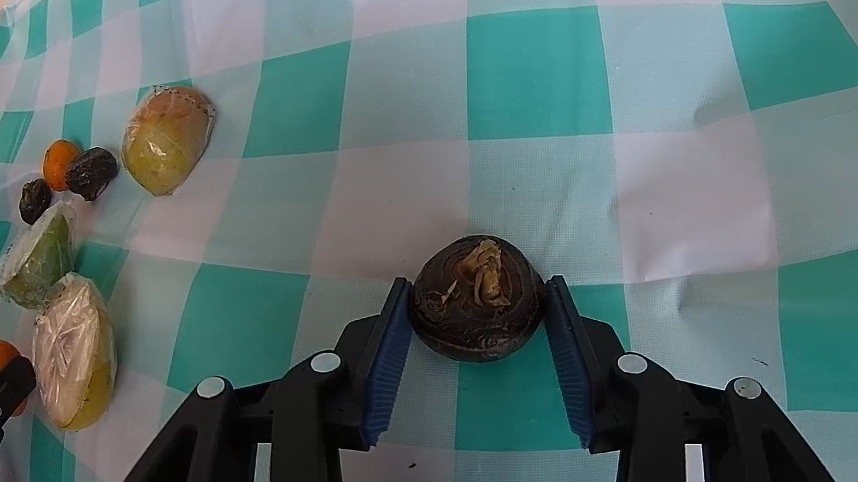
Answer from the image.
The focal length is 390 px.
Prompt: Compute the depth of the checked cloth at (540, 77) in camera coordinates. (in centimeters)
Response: Maybe 15.3 centimeters.

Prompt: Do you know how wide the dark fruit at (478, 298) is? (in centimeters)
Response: roughly 3.8 centimeters

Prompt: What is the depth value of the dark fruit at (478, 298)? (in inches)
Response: 4.2 inches from the camera.

